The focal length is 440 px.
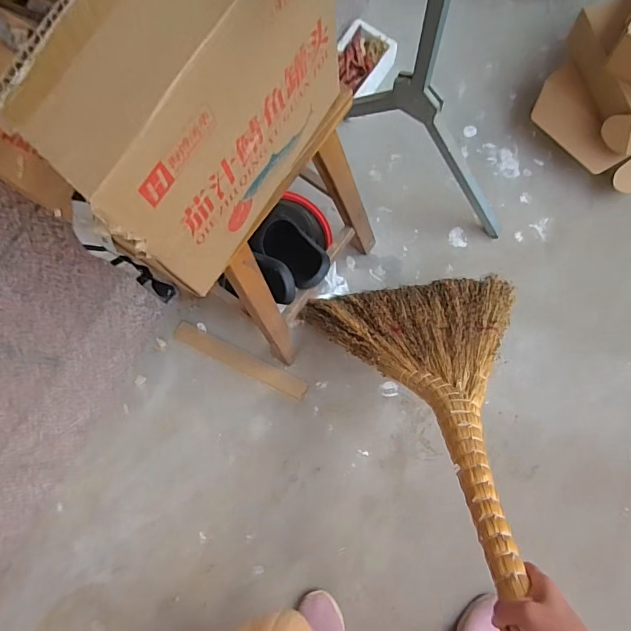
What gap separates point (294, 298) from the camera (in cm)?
77.4

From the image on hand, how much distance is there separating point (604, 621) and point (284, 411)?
762mm

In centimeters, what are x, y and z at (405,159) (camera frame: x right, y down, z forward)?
(21.7, -35.0, 103.6)

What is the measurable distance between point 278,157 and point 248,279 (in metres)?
0.185

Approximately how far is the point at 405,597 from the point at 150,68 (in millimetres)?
904

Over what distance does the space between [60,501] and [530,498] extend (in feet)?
3.057

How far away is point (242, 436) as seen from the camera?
91.3cm

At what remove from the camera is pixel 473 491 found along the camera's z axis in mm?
480

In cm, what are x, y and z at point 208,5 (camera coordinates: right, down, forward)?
(-6.0, -18.4, 30.3)

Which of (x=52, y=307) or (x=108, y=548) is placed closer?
(x=52, y=307)

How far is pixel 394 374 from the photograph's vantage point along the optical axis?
2.311ft

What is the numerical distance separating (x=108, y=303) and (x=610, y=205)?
1030 millimetres

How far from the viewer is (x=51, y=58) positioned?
20.8cm

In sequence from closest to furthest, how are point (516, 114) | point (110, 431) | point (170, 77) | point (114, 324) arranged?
point (170, 77) < point (114, 324) < point (110, 431) < point (516, 114)

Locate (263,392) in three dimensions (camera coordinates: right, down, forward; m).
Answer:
(-0.100, 0.165, 0.924)

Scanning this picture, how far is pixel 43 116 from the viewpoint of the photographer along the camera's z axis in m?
0.223

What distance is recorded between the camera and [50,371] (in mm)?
754

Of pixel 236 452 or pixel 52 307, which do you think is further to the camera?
pixel 236 452

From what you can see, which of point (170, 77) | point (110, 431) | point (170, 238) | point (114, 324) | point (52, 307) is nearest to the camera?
point (170, 77)

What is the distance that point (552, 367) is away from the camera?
888 mm

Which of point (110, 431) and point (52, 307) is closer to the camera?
point (52, 307)

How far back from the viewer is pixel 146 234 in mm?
380

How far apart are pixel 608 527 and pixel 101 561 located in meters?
1.020
